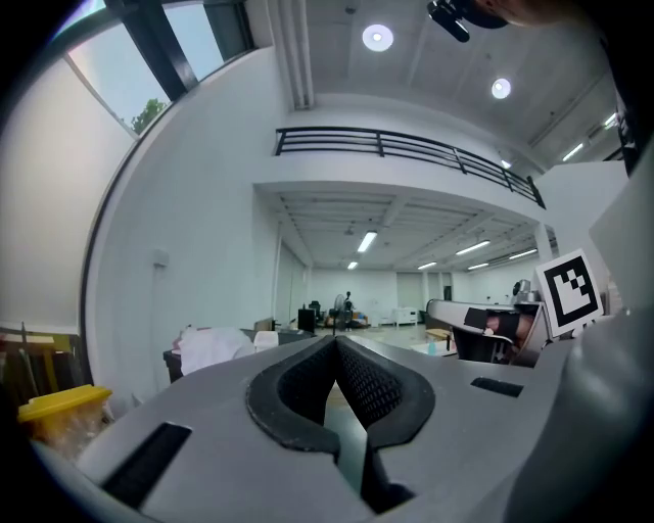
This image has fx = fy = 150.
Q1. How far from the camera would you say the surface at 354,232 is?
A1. around 9.6 ft

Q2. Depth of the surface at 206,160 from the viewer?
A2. around 3.0 ft

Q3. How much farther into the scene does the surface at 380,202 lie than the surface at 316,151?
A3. around 1.4 ft

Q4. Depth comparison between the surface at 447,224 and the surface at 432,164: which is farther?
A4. the surface at 447,224

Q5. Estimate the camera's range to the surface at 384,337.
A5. around 14.6 ft

